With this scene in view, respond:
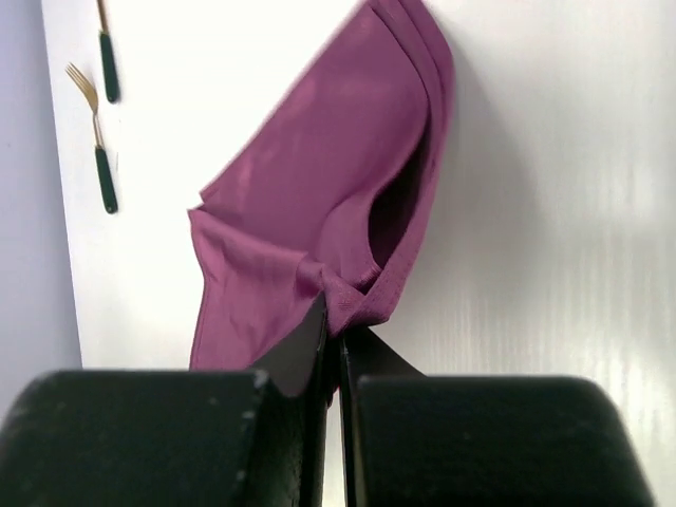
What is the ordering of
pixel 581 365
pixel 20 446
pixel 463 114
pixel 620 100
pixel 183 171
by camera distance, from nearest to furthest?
pixel 20 446 < pixel 620 100 < pixel 581 365 < pixel 463 114 < pixel 183 171

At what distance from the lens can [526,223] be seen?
0.21m

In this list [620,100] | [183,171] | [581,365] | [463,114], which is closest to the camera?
[620,100]

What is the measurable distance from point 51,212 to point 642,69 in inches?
29.28

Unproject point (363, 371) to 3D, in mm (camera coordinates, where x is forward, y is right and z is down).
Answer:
(81, 5, 23)

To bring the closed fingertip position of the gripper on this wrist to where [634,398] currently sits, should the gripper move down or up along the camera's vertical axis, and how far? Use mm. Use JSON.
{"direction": "down", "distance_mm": 50}

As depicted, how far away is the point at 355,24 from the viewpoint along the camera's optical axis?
0.25 meters

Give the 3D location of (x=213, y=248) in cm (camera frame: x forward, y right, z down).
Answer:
(35.9, -10.9, -0.4)

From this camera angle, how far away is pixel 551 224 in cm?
20.6

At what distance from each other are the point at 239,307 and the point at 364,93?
194 mm

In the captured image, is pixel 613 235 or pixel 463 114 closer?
pixel 613 235

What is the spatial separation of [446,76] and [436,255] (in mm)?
99

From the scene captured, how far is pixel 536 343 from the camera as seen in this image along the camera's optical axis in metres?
0.22

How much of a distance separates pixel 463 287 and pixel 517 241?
0.132 feet

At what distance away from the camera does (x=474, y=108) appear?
0.22 meters

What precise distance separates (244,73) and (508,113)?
0.22 metres

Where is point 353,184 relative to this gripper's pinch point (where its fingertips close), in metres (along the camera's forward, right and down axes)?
(0.106, 0.011, -0.060)

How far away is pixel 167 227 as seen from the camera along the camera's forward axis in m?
0.43

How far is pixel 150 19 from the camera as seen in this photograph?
1.372ft

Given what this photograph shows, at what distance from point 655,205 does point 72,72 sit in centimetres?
64.6

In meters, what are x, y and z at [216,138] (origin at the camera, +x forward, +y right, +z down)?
(0.368, -0.110, -0.102)

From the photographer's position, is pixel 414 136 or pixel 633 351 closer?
pixel 633 351

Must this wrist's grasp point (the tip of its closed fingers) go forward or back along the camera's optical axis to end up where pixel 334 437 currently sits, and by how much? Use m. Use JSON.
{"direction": "back", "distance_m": 0.100}

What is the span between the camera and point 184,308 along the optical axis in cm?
42.7

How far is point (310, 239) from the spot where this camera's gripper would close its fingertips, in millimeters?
137

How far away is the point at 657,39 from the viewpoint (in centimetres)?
17.4
